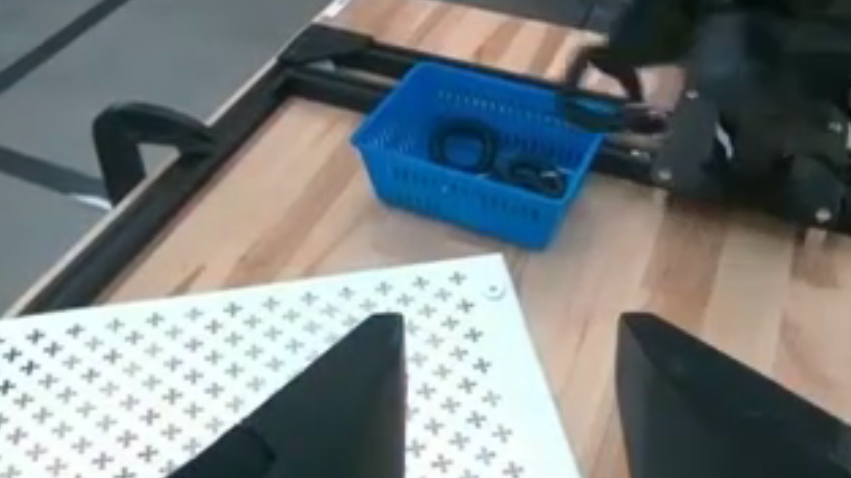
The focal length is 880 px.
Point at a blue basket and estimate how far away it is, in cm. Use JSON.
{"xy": [444, 93], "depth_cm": 67.1}
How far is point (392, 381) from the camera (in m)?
0.09
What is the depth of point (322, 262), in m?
0.59
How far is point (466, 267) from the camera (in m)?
0.39
